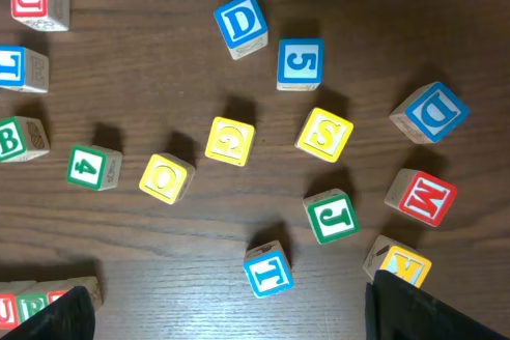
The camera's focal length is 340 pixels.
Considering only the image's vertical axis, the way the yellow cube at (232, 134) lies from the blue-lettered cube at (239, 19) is down.
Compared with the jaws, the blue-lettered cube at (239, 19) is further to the right in the image.
